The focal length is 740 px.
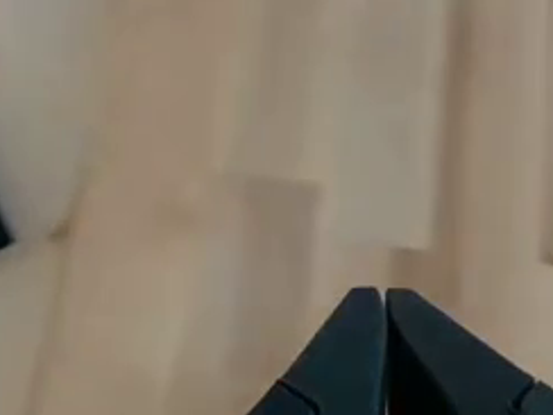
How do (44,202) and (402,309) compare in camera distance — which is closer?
(402,309)

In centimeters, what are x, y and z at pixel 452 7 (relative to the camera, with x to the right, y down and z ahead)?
(7.1, -8.1, 29.3)

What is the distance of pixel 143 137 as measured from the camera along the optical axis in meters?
0.28

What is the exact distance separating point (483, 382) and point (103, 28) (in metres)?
0.25

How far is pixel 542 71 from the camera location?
0.29 meters

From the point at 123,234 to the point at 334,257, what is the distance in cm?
7.7

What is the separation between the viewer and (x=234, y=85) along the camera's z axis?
0.29m

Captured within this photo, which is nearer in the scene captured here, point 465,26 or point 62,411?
point 62,411

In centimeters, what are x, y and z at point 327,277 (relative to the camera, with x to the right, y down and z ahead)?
(1.9, 2.6, 27.2)

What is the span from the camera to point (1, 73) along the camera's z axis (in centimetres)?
28.5

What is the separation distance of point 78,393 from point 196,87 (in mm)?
119

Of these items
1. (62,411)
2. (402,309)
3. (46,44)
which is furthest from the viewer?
(46,44)

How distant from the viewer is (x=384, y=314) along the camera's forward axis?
0.09 metres

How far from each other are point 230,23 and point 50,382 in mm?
148

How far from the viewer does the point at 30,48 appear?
0.942 ft

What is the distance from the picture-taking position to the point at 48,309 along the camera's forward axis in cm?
26.8

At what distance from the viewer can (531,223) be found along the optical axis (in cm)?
27.7

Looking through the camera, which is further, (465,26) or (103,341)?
(465,26)

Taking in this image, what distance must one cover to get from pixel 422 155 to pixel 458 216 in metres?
0.03

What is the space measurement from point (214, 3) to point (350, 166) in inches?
3.30

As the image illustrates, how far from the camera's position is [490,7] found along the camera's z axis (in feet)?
0.96

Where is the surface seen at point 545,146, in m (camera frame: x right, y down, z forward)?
(0.106, -0.024, 0.283)

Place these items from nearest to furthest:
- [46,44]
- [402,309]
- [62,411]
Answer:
1. [402,309]
2. [62,411]
3. [46,44]
